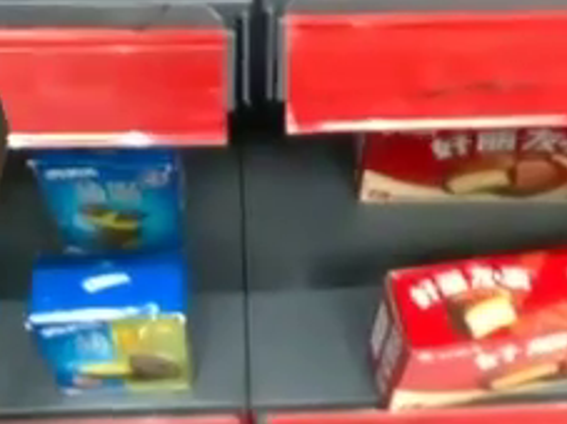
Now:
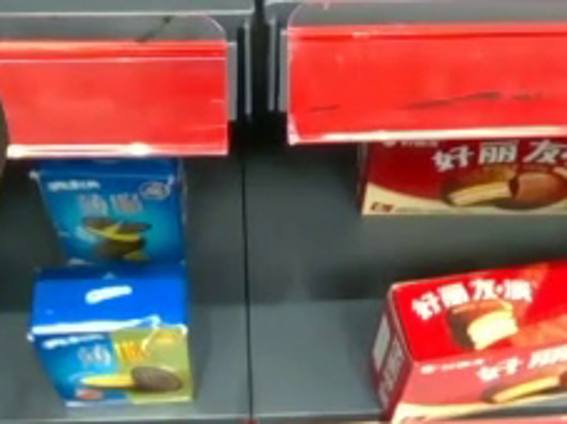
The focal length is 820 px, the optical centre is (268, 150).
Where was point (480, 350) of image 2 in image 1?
[479, 338]
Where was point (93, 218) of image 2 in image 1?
[91, 206]
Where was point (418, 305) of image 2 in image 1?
[416, 293]
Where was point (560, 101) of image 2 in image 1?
[557, 90]
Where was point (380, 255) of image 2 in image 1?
[379, 242]
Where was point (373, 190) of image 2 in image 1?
[370, 177]
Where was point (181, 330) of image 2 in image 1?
[178, 318]
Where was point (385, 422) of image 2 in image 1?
[383, 409]
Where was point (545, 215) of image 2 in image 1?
[544, 203]
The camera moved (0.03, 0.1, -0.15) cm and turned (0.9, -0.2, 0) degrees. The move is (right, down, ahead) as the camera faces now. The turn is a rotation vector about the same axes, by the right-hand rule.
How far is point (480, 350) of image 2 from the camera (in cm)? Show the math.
In image 1: (479, 338)
Lens distortion: small
Without the rotation = (479, 338) rotated by (-0.9, 0.2, 0) degrees = (483, 352)
Disparity in x = 483 - 480 = 3 px, too small to triangulate
Estimated depth: about 50.7 cm
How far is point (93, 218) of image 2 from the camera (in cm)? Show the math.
In image 1: (91, 206)
Lens distortion: small
Without the rotation = (91, 206) rotated by (-0.9, 0.2, 0) degrees = (94, 219)
Disparity in x = 94 - 93 = 1 px, too small to triangulate
Estimated depth: about 57.1 cm
